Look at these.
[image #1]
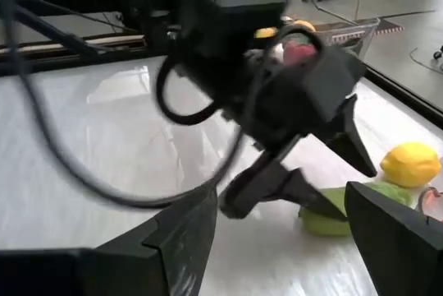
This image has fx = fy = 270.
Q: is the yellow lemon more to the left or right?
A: right
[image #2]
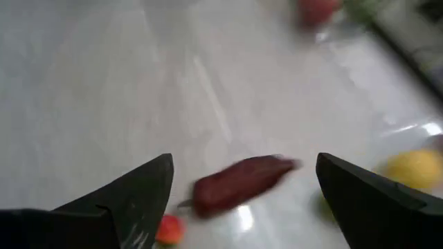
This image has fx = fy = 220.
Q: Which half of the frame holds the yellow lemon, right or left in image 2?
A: right
